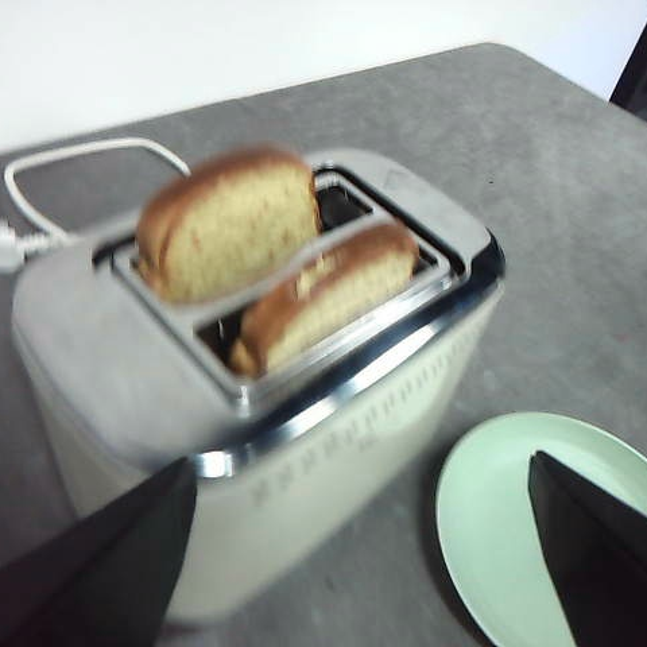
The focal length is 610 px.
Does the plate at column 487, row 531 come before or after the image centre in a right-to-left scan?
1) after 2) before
2) before
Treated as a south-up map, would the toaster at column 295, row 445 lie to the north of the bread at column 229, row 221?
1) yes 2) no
1) yes
